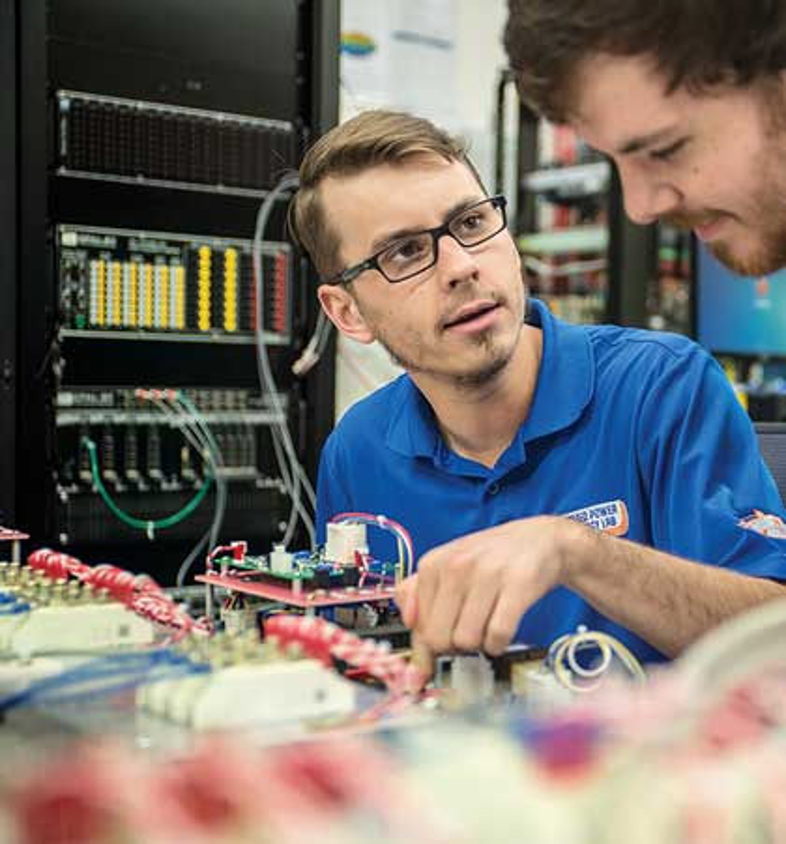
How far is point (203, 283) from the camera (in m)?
2.941
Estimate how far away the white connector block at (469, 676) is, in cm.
105.7
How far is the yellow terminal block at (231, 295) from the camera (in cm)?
297.9
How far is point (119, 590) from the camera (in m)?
1.124
